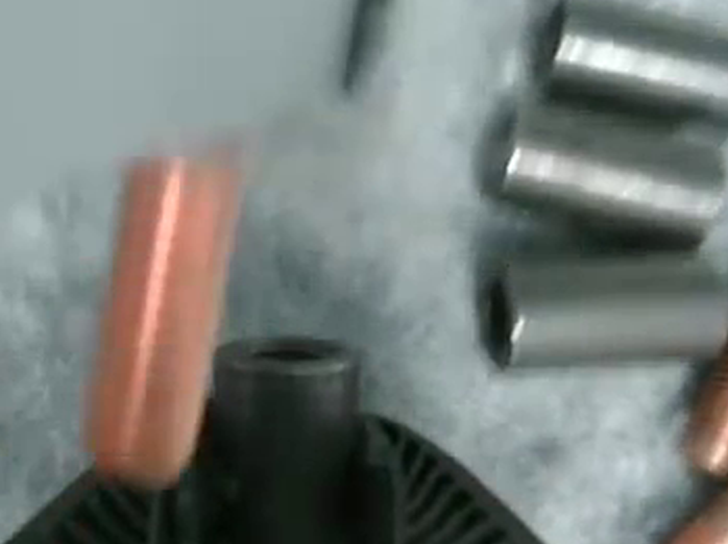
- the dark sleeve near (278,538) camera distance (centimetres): 11.2
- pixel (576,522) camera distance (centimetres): 14.2
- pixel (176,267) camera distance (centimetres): 7.2
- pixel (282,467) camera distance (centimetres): 11.1
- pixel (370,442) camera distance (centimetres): 11.6
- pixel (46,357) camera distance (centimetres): 13.7
